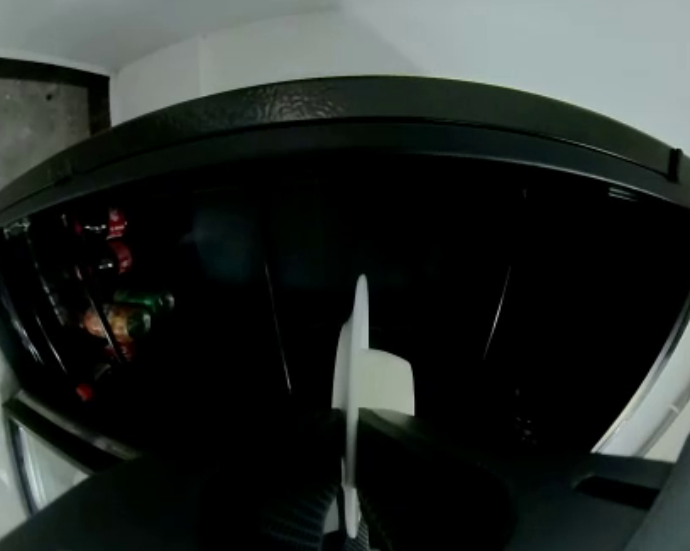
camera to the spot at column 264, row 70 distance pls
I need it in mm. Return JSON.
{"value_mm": 443}
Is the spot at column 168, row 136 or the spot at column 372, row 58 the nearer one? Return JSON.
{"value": "spot at column 168, row 136"}
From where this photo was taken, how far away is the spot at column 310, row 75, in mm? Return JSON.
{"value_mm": 449}
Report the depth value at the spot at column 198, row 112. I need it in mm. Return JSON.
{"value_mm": 105}
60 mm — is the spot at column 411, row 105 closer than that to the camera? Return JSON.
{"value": false}
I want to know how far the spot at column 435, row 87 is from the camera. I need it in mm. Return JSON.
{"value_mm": 94}
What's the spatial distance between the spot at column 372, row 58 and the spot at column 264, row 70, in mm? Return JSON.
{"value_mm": 224}
